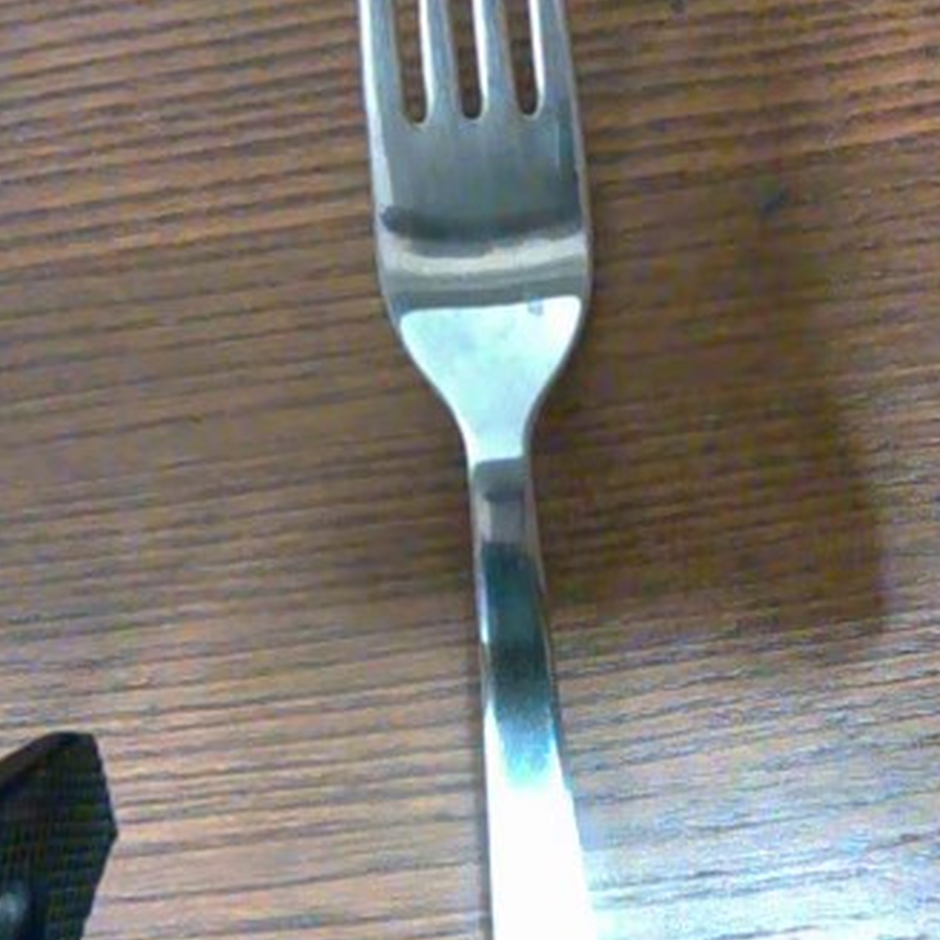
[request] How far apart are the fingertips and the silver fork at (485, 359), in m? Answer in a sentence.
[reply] The straight-line distance between the gripper tips and the silver fork at (485, 359) is 0.049 m.
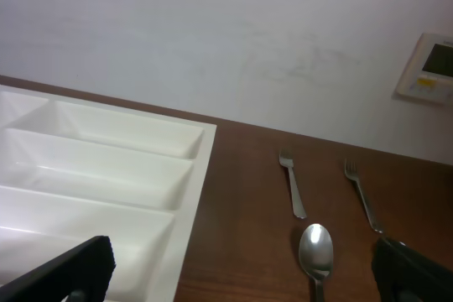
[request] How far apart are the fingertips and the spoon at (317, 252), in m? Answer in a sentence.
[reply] The straight-line distance between the gripper tips and the spoon at (317, 252) is 0.238 m.
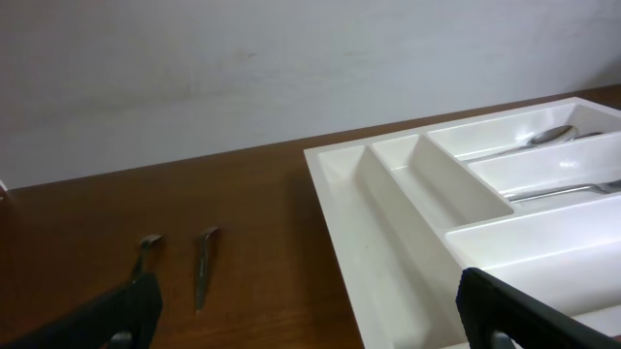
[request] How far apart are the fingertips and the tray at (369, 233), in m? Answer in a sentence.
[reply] The straight-line distance between the gripper tips and the tray at (369, 233) is 0.272 m.
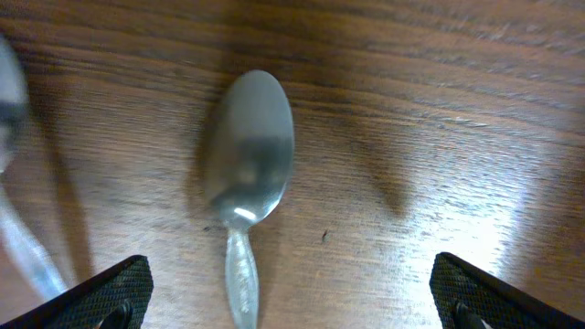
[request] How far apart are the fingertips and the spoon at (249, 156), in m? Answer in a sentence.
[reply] The straight-line distance between the gripper tips and the spoon at (249, 156) is 0.039 m.
